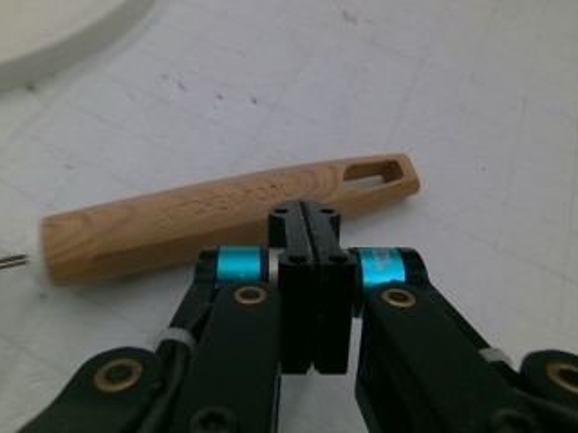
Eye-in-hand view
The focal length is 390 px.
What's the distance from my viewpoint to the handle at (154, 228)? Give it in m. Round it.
0.11 metres
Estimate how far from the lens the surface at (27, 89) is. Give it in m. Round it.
0.15 metres
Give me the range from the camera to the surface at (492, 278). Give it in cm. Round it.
14 centimetres
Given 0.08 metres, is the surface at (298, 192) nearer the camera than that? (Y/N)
N
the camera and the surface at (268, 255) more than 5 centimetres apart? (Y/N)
Y
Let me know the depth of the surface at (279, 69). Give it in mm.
171 millimetres
